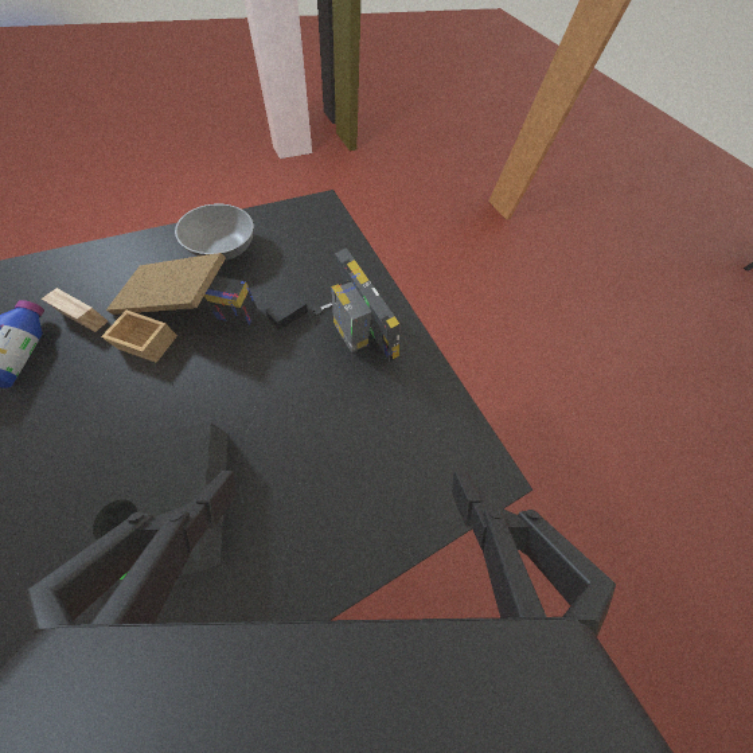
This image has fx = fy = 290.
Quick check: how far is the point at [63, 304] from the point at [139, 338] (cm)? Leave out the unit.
12
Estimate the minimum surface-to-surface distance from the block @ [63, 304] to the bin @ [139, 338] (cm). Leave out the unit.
5
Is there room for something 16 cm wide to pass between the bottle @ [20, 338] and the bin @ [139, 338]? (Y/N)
N
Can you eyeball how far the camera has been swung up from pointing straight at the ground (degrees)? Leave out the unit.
26
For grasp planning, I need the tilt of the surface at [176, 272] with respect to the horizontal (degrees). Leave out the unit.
22
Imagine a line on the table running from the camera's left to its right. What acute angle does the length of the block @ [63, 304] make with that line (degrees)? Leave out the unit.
28
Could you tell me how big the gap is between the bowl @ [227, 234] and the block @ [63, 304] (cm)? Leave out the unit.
18
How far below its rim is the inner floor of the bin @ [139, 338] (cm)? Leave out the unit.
3
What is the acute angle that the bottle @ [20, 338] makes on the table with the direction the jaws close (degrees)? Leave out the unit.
90
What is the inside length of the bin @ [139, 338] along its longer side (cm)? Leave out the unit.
6
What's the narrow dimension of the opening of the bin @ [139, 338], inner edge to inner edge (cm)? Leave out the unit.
5
